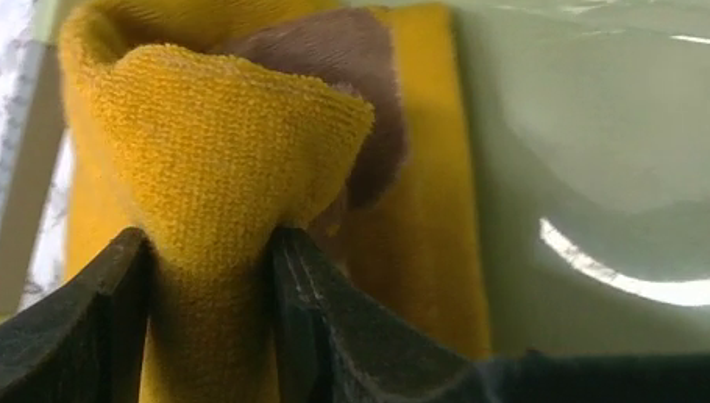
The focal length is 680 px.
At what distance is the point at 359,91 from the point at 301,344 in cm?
7.8

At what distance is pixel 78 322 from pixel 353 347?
39mm

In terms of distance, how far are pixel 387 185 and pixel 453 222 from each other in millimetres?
17

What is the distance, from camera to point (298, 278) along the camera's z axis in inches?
4.32

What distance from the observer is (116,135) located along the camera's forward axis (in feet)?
0.401

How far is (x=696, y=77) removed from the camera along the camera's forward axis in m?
0.152

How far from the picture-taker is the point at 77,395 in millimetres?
93

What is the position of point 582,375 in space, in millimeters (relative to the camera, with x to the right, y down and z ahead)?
(11, 9, 37)

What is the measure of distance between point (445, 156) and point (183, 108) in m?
0.070

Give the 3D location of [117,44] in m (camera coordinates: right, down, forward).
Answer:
(-0.053, -0.035, 0.145)

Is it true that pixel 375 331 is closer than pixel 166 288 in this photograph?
Yes

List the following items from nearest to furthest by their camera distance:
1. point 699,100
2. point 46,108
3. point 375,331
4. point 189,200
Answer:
point 375,331 → point 189,200 → point 699,100 → point 46,108

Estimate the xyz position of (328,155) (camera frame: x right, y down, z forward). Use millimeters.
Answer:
(-6, -9, 135)

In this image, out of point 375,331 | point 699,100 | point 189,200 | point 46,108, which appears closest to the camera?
point 375,331

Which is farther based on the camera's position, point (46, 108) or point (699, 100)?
point (46, 108)

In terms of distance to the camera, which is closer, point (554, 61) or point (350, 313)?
point (350, 313)

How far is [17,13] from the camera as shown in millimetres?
362

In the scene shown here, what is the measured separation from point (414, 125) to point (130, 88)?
71 mm

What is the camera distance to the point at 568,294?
0.543 ft

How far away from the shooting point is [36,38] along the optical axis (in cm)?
17.1

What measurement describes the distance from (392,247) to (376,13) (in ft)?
0.202

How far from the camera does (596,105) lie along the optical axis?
164mm

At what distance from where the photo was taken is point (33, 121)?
0.172 m
